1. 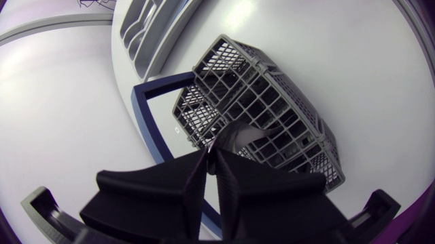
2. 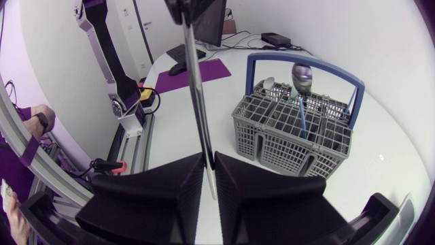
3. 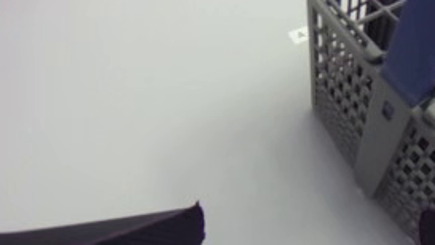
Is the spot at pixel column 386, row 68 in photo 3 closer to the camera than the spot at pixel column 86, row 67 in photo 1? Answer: yes
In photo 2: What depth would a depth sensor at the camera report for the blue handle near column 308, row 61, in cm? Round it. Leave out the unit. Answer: 19
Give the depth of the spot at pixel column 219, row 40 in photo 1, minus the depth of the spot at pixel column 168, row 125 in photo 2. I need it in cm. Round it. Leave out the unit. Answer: -30
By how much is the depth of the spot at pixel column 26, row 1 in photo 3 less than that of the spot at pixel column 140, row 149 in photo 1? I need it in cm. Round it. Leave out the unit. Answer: 20
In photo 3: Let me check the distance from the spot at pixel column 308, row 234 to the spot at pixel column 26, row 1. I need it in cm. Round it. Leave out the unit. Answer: 45
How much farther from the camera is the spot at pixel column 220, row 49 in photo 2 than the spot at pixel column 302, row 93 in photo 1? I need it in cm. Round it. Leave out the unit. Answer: 76
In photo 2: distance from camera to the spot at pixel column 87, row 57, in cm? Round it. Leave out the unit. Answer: 118
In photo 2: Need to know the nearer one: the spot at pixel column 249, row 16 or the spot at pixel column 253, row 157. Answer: spot at pixel column 253, row 157
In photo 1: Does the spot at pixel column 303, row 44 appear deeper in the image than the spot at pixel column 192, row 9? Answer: no
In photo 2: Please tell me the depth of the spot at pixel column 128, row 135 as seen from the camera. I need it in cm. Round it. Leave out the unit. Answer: 39
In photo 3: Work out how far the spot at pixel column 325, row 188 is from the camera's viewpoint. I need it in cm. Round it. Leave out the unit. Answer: 22
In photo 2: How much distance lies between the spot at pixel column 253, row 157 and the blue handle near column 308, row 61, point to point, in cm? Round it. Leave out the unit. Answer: 22
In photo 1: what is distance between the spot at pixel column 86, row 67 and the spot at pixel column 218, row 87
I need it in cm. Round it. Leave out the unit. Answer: 88
